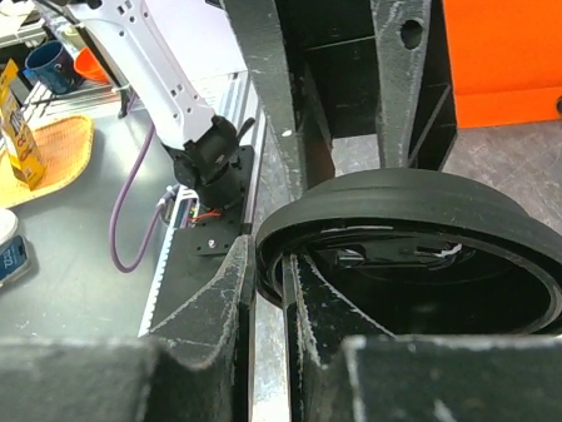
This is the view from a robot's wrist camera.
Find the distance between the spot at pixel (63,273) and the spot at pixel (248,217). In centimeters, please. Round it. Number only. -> 29
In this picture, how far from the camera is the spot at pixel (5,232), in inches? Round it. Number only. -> 31
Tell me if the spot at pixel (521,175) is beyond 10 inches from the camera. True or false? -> true
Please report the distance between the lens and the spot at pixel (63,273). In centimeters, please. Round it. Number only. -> 72
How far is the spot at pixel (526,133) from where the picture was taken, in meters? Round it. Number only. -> 0.64
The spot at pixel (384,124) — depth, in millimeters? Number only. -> 165
